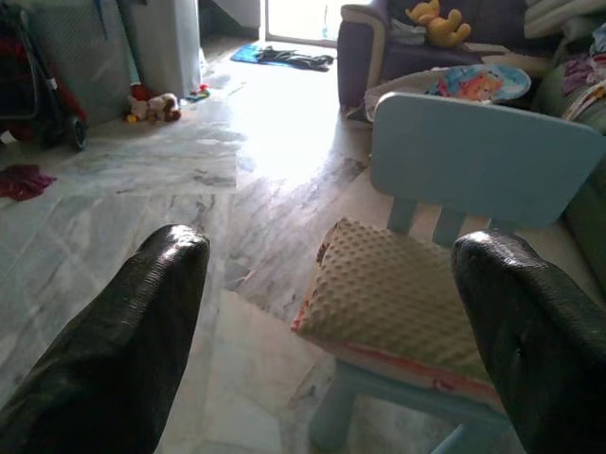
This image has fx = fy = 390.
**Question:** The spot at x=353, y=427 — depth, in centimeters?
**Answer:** Around 86.5 centimeters

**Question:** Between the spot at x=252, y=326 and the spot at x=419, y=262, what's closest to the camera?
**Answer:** The spot at x=419, y=262

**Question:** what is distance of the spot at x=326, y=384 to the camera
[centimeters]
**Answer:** Around 92.8 centimeters

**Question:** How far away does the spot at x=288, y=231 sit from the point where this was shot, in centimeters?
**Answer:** Around 132.4 centimeters

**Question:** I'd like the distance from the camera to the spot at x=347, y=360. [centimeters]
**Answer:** Around 62.2 centimeters

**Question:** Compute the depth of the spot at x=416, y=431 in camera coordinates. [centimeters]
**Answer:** Around 86.7 centimeters

